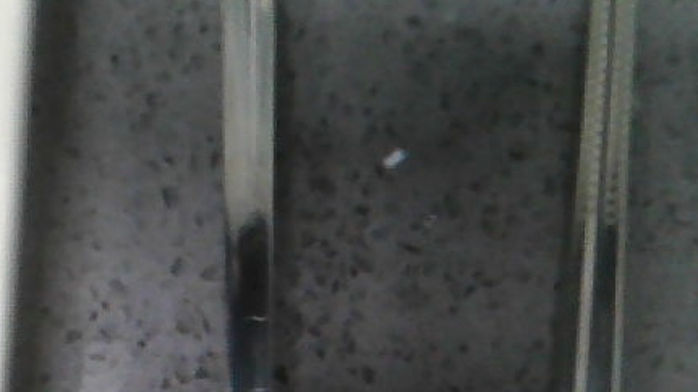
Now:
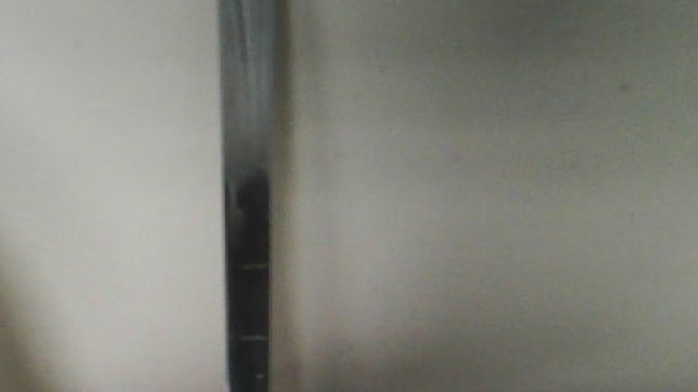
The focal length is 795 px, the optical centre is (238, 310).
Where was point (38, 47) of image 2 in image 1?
out of view
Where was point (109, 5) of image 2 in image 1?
out of view
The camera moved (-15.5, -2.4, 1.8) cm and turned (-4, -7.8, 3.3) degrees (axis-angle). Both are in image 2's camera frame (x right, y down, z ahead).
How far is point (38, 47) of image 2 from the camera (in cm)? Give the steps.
Match in image 1: out of view, so can't triangulate
Depth: about 12.6 cm
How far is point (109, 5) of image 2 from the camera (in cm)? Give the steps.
Match in image 1: out of view, so can't triangulate
Depth: about 12.5 cm
